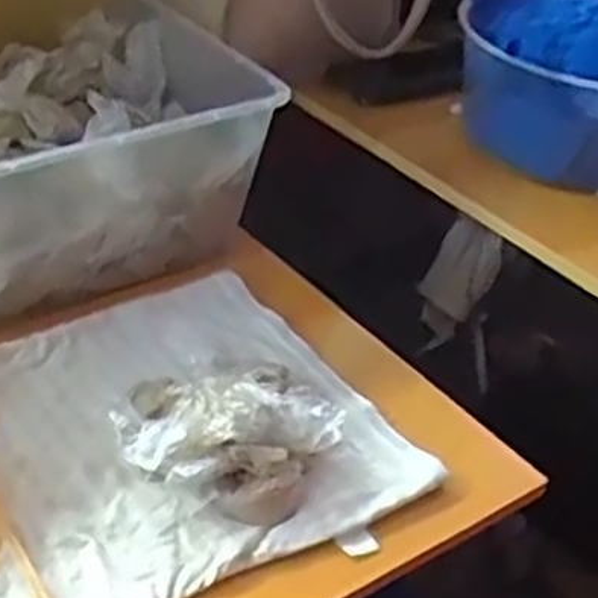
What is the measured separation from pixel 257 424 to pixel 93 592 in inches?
5.40

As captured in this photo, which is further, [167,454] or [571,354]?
[571,354]

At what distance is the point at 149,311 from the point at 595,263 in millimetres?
332

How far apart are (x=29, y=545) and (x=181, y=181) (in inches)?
12.46

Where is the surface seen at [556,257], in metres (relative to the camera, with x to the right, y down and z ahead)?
(0.193, -0.030, 0.752)

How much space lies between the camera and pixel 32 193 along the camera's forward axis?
2.262 ft

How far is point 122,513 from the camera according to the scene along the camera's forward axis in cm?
55.2

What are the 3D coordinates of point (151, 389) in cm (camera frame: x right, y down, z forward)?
(-9.7, 5.9, 62.0)

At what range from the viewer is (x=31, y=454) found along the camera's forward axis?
578 millimetres

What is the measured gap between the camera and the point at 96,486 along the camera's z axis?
564 mm

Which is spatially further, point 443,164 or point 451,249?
point 451,249

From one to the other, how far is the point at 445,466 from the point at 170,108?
1.320ft

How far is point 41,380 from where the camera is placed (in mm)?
632

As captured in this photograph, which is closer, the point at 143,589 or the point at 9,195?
the point at 143,589

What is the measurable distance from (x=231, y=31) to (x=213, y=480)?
49.5 cm

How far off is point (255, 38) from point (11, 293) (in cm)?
37.0

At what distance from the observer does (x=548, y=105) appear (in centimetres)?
79.4

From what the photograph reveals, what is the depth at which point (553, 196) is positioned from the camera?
2.657ft

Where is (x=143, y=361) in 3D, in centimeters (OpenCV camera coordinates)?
(-11.0, 4.4, 67.0)

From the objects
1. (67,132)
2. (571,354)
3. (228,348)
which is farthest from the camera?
(571,354)

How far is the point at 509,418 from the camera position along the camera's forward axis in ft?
3.341

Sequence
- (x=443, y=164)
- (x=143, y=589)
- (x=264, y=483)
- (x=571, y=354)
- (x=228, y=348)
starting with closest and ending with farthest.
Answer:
(x=143, y=589)
(x=264, y=483)
(x=228, y=348)
(x=443, y=164)
(x=571, y=354)

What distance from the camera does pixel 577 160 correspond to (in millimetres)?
823
